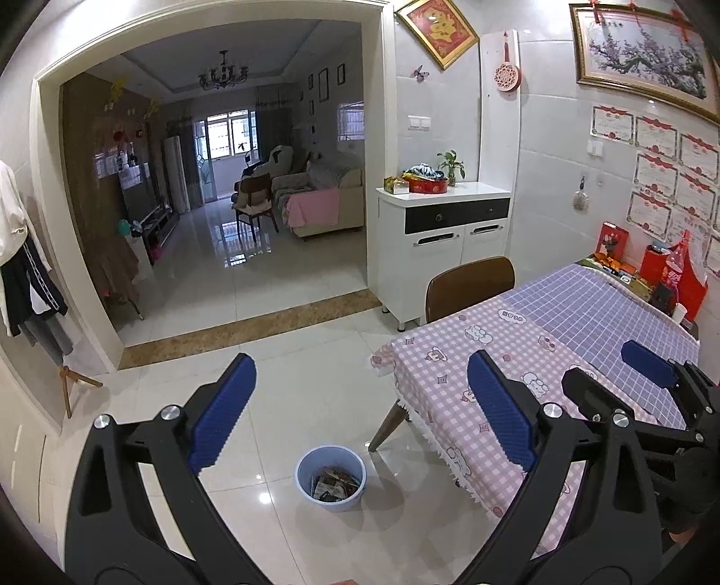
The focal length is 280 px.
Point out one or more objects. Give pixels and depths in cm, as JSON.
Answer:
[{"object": "glossy white tiled floor", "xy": [288, 360], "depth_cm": 159.5}, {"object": "round light-blue plastic bin", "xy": [330, 478], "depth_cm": 88.1}, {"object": "pink checked cloth", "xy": [455, 374], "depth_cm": 59.8}]

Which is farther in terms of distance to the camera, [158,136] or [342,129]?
[158,136]

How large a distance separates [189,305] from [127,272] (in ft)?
2.14

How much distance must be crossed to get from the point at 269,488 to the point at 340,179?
3.02m

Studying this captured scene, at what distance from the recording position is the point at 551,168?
1.33 metres

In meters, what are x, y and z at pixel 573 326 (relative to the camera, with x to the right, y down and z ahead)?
(0.684, 0.160, 0.693)

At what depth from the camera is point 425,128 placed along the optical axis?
1559 millimetres

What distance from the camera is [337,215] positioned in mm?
3131

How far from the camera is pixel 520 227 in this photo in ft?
5.57

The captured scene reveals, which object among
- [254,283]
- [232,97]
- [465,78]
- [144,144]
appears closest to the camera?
[465,78]

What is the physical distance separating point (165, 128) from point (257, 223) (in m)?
3.64

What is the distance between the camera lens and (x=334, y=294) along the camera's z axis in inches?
87.53

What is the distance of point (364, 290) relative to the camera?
89.54 inches

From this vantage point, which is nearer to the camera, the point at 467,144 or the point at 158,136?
the point at 467,144

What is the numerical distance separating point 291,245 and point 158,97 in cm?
432.6

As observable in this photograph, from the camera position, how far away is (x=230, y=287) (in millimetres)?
2361

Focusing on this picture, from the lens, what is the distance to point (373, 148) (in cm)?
165.9

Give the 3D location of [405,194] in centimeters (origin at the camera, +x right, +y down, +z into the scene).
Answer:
(23.9, -44.7, 145.6)
